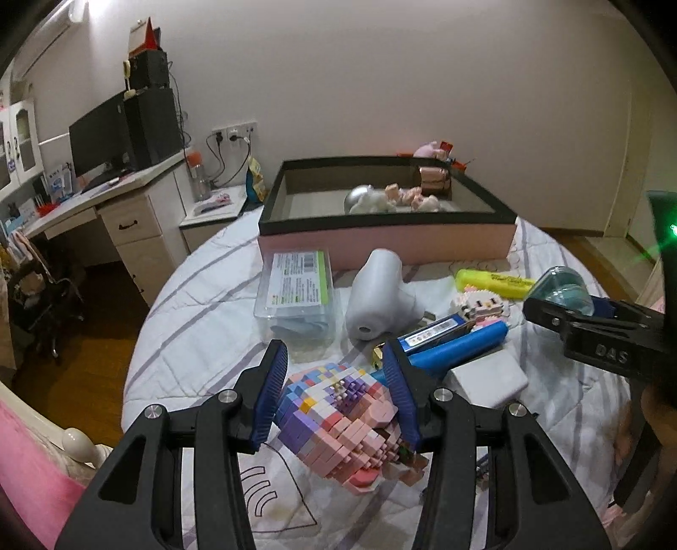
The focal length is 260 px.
> depth of point <475, 192>
[1] 18.8 centimetres
[2] 30.9 centimetres
2
> I need to know: is point <151, 378> over 30 centimetres from the camera?
[1] No
[2] Yes
1
> Is point <262, 389> further away from the camera than point <499, 173>?
[1] Yes
[2] No
2
